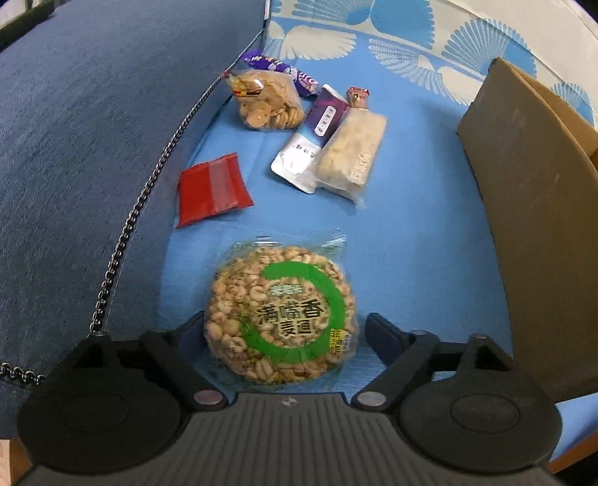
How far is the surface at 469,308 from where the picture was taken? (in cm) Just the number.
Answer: 18.1
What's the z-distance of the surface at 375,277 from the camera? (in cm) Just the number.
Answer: 18.7
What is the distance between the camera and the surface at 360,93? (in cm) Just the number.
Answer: 29.8
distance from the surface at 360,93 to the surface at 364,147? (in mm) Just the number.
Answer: 136
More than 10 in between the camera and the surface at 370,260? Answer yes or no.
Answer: No
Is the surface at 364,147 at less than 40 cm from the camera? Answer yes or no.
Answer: Yes
